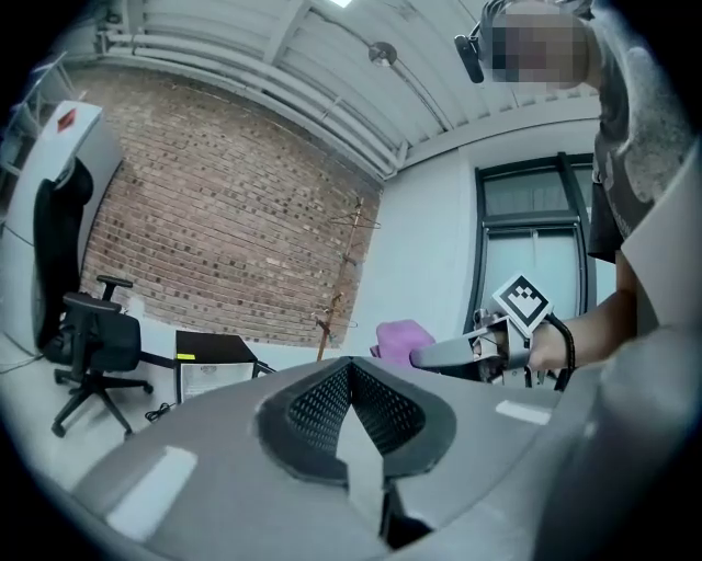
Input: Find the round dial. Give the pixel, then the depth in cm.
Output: The camera can't see the round dial from here.
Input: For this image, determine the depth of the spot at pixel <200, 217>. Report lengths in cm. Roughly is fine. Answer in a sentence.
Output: From the lens, the spot at pixel <200, 217> is about 96 centimeters away.
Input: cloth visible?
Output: yes
